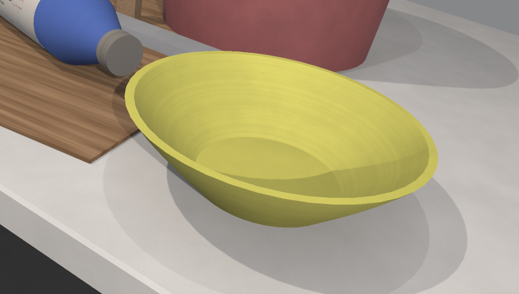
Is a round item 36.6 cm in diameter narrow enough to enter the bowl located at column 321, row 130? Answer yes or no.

no

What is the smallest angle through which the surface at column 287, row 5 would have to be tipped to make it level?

approximately 86°

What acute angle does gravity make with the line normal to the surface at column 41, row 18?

approximately 76°

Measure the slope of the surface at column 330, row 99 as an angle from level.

approximately 49°

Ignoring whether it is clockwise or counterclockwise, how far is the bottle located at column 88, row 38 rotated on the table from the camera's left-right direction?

approximately 44°

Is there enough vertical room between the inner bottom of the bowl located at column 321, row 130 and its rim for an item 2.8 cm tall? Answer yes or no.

yes

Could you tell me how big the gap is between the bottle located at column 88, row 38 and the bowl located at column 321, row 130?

approximately 4.0 cm

